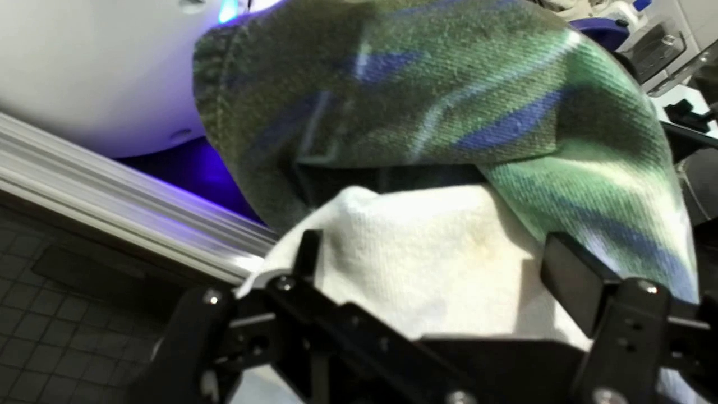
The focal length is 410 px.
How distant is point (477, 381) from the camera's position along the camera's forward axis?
80 millimetres

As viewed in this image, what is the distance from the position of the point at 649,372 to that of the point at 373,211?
92 mm

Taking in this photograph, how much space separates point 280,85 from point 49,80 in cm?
10.8

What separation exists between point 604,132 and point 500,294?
75 mm

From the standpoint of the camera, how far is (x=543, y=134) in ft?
0.542

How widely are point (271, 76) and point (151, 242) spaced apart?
0.325 ft

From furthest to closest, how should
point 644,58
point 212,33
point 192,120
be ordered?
point 644,58 → point 192,120 → point 212,33

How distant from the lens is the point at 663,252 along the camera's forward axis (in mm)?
155

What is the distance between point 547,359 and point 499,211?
3.40 inches

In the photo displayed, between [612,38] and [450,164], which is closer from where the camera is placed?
[450,164]

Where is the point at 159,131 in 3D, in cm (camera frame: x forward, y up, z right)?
(21.3, 3.7, -10.4)

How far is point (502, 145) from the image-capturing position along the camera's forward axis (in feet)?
0.531

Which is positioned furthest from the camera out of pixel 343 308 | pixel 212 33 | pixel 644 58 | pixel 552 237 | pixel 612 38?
pixel 644 58

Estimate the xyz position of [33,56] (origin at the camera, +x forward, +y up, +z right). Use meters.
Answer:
(0.172, 0.061, -0.136)

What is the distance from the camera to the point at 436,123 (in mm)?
162

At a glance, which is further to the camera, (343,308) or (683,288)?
(683,288)

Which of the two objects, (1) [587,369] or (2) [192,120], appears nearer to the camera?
(1) [587,369]

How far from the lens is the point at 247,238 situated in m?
0.196

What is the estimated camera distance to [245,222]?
0.650 feet

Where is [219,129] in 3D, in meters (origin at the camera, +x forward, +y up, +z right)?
(0.171, 0.030, -0.059)

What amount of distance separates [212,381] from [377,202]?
86 millimetres

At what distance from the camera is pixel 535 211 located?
16.0 centimetres

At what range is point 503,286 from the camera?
0.163m
